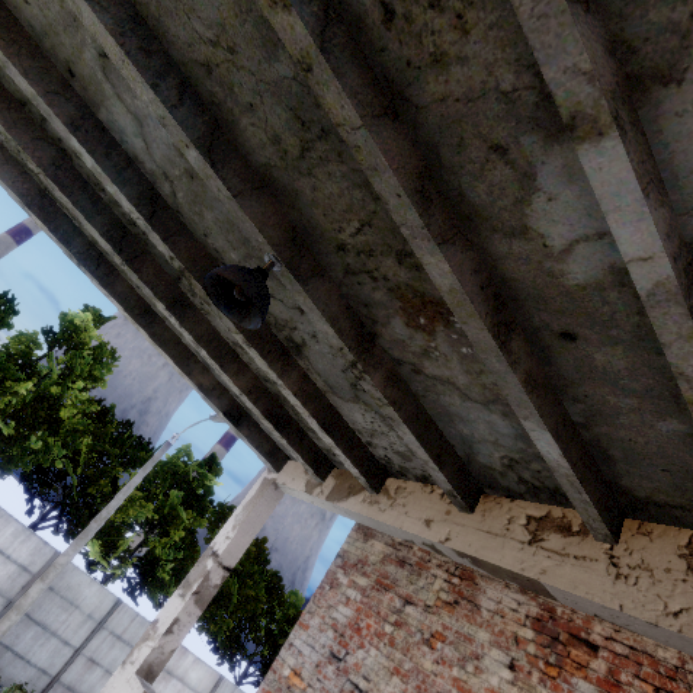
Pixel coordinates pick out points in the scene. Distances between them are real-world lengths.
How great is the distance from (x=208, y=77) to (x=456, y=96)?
1686mm

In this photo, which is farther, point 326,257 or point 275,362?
point 275,362

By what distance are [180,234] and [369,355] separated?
6.84ft

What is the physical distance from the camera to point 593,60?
1.70m

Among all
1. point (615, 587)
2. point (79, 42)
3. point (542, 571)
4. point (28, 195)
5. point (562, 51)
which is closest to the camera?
point (562, 51)

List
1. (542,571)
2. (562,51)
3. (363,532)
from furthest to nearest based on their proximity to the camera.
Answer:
1. (363,532)
2. (542,571)
3. (562,51)

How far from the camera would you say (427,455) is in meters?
4.45

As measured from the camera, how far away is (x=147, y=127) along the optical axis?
3.52 metres

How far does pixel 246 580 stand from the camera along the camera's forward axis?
947 inches

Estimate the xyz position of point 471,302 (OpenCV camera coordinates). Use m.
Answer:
(0.74, -0.27, 2.82)

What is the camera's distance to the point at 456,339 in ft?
11.6

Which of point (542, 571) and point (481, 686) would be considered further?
point (481, 686)

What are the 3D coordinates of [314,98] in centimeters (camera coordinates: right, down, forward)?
(-19, -148, 263)

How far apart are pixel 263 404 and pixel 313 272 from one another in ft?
8.90

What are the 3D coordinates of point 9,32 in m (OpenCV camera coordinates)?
(-2.66, -2.48, 3.32)

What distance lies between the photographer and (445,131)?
2416mm

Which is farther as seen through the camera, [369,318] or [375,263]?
[369,318]

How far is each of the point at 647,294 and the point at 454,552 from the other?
133 inches

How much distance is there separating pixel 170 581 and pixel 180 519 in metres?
2.62

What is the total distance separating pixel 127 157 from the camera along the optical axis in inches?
153

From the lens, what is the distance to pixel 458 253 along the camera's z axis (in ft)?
9.05

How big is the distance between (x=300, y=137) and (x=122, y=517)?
23052mm

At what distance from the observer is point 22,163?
4988mm
